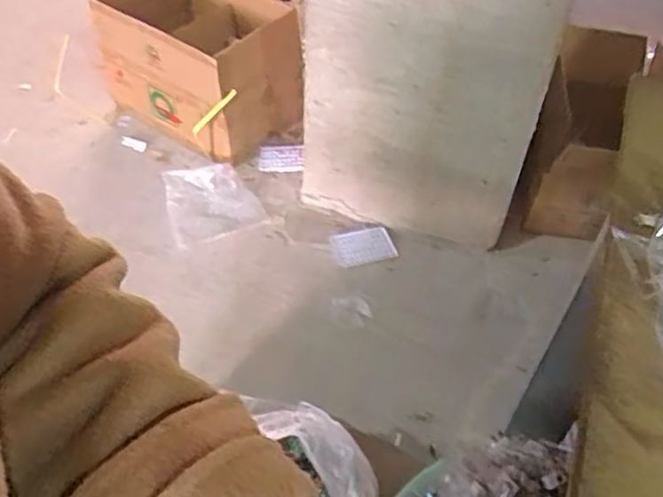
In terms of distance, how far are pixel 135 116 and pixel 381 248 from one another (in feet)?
2.228

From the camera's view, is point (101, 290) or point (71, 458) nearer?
point (71, 458)

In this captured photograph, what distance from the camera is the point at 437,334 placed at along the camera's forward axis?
1.246 metres

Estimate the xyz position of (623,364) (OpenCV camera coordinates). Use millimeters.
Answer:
(183, 73, 399)

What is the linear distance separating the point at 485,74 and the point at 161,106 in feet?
2.521

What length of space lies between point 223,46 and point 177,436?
1378 millimetres

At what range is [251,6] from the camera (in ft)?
4.665

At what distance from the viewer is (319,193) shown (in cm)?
139.4

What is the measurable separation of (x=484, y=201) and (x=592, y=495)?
96.5 centimetres

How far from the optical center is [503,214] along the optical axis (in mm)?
1280

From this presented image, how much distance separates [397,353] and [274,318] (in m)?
0.252

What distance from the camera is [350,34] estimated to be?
1.105 meters

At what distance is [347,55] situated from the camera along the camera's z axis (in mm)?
1132

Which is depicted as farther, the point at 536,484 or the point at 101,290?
the point at 536,484

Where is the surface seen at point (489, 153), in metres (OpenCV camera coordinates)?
(0.285, -0.170, 1.159)

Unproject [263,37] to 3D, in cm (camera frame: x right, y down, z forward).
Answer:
(-14.9, -46.1, 142.9)

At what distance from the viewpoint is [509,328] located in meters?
1.233

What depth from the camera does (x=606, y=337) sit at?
41.4 cm

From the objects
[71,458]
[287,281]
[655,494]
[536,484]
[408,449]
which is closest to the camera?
[71,458]

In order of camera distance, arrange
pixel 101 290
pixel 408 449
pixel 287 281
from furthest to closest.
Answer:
pixel 287 281
pixel 408 449
pixel 101 290

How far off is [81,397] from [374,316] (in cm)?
101.3

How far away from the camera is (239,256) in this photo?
1.360m

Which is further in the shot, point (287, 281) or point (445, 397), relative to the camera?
point (287, 281)
